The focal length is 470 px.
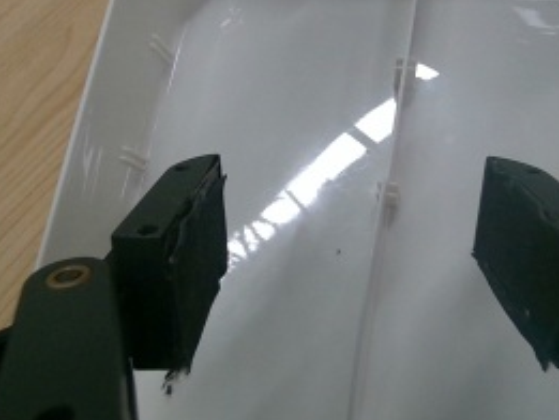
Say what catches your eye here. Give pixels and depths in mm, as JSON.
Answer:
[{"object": "shallow white divided tray", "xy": [532, 58], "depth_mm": 141}]

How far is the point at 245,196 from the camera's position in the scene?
0.505 ft

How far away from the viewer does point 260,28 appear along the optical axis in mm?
164

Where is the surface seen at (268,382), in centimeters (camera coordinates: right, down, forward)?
(-0.3, 5.2, 14.2)

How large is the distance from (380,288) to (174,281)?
0.078m

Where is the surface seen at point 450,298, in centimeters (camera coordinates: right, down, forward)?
(5.1, 2.6, 13.4)

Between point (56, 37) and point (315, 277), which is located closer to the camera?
point (315, 277)

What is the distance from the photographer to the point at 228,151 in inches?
6.22

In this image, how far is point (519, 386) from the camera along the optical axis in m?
0.125

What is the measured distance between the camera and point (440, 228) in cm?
13.9

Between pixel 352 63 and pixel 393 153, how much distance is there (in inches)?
1.39

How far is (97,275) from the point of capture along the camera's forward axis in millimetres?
77

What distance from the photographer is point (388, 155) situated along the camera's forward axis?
0.480ft

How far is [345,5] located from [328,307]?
4.04 inches

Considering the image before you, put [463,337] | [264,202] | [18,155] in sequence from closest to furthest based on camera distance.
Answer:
[463,337], [264,202], [18,155]

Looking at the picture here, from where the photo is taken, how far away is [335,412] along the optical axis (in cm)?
13.6

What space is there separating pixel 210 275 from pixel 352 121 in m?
0.078

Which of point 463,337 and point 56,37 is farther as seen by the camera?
point 56,37
